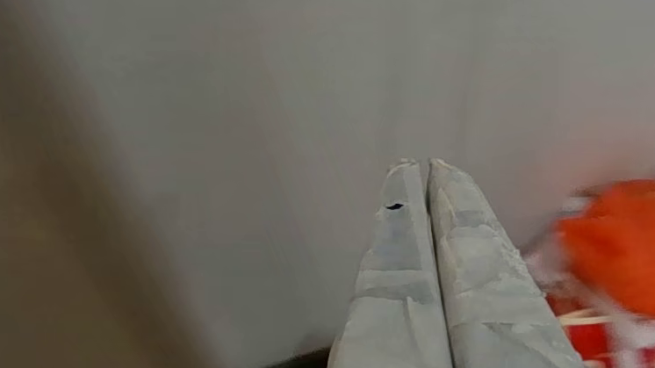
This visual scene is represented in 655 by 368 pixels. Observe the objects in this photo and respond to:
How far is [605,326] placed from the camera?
0.659 m

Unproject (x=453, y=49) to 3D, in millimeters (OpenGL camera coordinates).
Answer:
(121, 128, -547)

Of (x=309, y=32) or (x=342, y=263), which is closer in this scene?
(x=309, y=32)

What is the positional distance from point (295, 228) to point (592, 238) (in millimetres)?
349

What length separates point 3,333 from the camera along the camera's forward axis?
1.344 ft

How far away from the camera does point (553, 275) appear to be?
73.4 centimetres

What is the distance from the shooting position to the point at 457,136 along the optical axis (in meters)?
0.630

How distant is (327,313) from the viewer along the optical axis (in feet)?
2.647

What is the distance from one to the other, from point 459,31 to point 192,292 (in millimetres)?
423

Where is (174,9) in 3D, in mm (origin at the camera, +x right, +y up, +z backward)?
(-115, 132, -452)

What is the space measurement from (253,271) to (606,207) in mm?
449

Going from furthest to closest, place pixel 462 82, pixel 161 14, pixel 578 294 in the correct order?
pixel 578 294 > pixel 462 82 > pixel 161 14

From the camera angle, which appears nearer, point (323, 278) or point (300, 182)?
point (300, 182)

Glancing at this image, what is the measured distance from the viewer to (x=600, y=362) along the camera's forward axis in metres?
0.672

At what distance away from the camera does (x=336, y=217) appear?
0.669 meters

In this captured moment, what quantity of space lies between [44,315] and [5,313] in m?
0.023

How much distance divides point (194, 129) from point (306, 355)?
1.530 feet

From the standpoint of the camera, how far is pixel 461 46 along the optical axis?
0.547 metres

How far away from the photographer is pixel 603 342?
664mm

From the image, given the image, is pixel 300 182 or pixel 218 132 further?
pixel 300 182

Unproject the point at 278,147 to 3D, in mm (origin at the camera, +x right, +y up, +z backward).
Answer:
(-47, 35, -574)

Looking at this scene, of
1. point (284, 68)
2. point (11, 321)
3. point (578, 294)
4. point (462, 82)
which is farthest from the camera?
point (578, 294)

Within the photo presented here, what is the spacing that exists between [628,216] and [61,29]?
626mm
